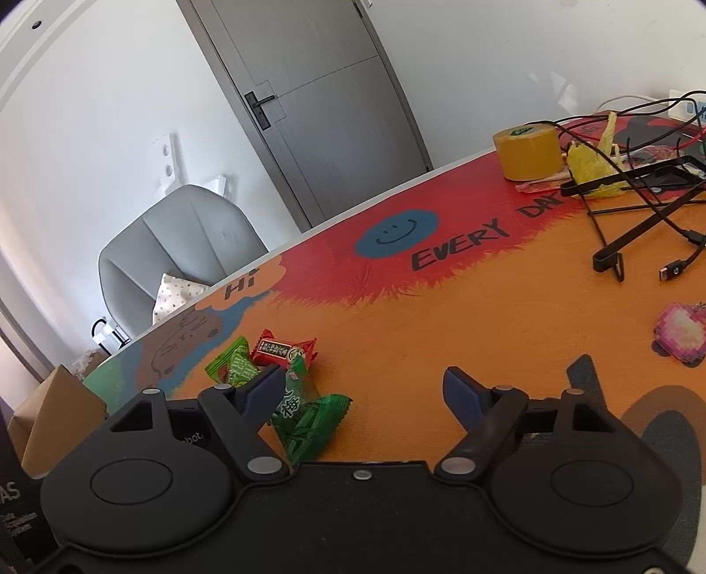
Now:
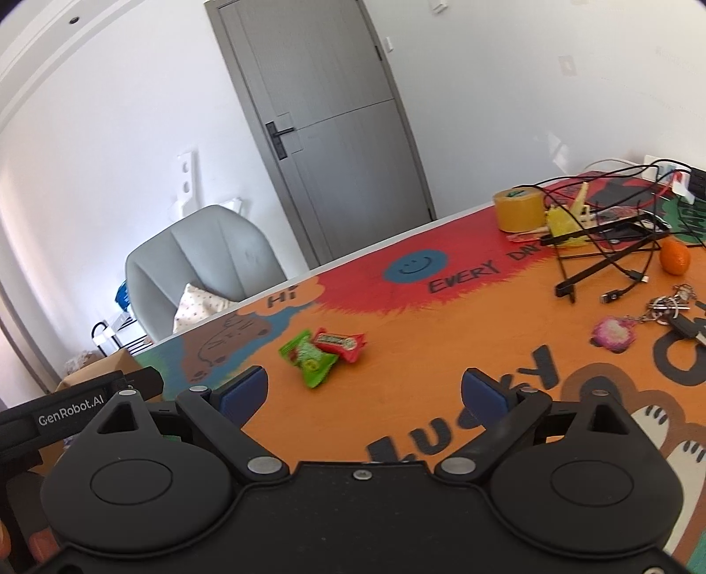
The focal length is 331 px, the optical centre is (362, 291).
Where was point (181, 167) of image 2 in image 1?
[161, 150]
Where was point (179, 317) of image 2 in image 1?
[157, 311]
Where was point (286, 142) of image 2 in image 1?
[267, 111]
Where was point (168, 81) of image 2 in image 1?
[138, 67]
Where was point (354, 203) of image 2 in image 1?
[346, 167]
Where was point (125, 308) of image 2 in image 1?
hidden
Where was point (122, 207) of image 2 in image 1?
[107, 200]
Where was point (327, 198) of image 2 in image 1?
[317, 165]
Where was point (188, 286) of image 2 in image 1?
[164, 276]
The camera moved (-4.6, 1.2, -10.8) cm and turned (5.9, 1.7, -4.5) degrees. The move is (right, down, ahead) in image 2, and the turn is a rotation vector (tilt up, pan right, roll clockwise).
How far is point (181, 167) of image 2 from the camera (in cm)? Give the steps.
Match in image 1: (161, 150)
Lens distortion: too large to triangulate
Depth ≈ 160.5 cm
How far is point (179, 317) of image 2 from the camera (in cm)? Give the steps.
Match in image 1: (157, 311)
Lens distortion: too large to triangulate
Depth ≈ 82.1 cm
